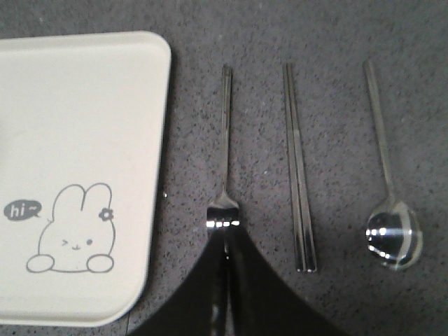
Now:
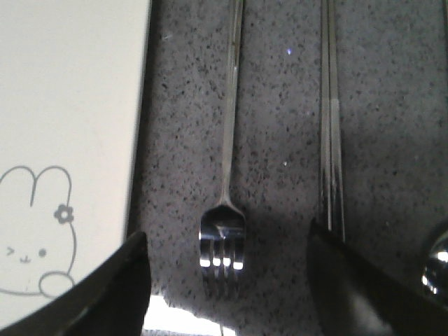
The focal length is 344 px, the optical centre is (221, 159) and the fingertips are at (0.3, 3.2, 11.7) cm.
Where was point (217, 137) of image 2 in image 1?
[216, 158]
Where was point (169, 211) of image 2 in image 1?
[183, 208]
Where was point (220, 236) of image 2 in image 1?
[221, 220]
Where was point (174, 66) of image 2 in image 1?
[185, 115]
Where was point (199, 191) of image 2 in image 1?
[205, 194]
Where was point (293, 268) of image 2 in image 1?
[275, 241]
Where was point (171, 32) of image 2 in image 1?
[182, 95]
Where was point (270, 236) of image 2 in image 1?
[257, 221]
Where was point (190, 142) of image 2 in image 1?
[197, 162]
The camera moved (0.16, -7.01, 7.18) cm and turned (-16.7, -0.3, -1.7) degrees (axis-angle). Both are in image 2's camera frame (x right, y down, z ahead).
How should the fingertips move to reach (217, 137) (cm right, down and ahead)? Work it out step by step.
In image 1: (216, 158)
Lens distortion: small
With the camera's turn undone = (216, 158) rotated by (16.7, 0.3, 1.7) degrees = (219, 55)
Shift in y = 55 - 137 = -82 px
Pixels from centre = 55 - 159 = -104 px
Depth = (focal length * move down - pixels from centre * move ahead) / shift = (344 * (-7.01) - (-104) * 7.18) / (-82) = (-2411.44 - (-746.72)) / (-82) = -1664.72 / (-82) = 20.3 cm
Right of the camera = (x - centre x) * depth / focal length = (217 - 221) * 20.3 / 344 = -0.2 cm
Down from the camera = (y - centre y) * depth / focal length = (137 - 159) * 20.3 / 344 = -1.3 cm
From the fingertips = (right, down, depth) - fingertips = (-0.2, -1.3, 20.3) - (0.3, 3.2, 11.7) = (-0.5, -4.5, 8.6) cm
Between the fingers? no
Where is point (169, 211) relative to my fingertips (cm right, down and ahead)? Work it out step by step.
In image 1: (183, 208)
Lens distortion: small
With the camera's turn undone = (183, 208) rotated by (16.7, 0.3, 1.7) degrees = (185, 106)
Shift in y = 106 - 211 = -105 px
Pixels from centre = 106 - 159 = -53 px
Depth = (focal length * move down - pixels from centre * move ahead) / shift = (344 * (-7.01) - (-53) * 7.18) / (-105) = (-2411.44 - (-380.54)) / (-105) = -2030.9 / (-105) = 19.3 cm
Right of the camera = (x - centre x) * depth / focal length = (169 - 221) * 19.3 / 344 = -2.9 cm
Down from the camera = (y - centre y) * depth / focal length = (211 - 159) * 19.3 / 344 = 2.9 cm
From the fingertips = (right, down, depth) - fingertips = (-2.9, 2.9, 19.3) - (0.3, 3.2, 11.7) = (-3.2, -0.3, 7.6) cm
Between the fingers? no
